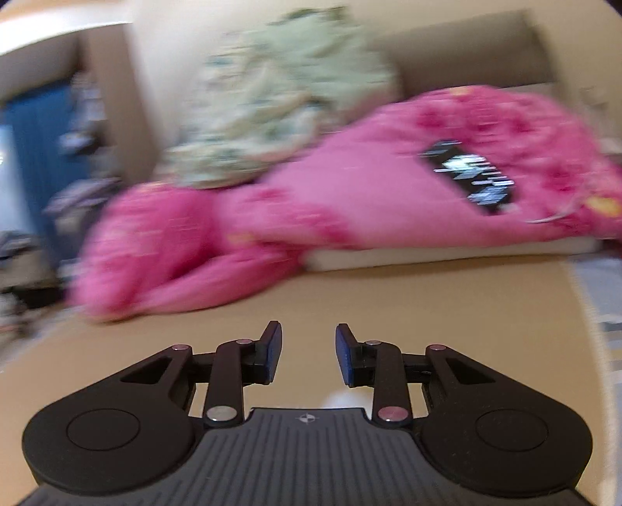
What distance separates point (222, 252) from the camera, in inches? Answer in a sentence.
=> Point (222, 252) is at a depth of 27.7 inches.
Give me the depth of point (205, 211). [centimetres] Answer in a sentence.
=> Point (205, 211) appears at a camera distance of 70.6 centimetres.
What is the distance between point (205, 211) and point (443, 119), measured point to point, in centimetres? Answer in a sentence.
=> The segment joining point (205, 211) and point (443, 119) has a length of 58.5 centimetres.
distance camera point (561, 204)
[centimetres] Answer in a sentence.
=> Seen from the camera, point (561, 204) lies at a depth of 30.5 centimetres.
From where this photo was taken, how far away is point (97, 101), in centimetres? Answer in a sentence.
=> Point (97, 101) lies at roughly 146.2 centimetres from the camera.
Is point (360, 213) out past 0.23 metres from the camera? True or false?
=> True
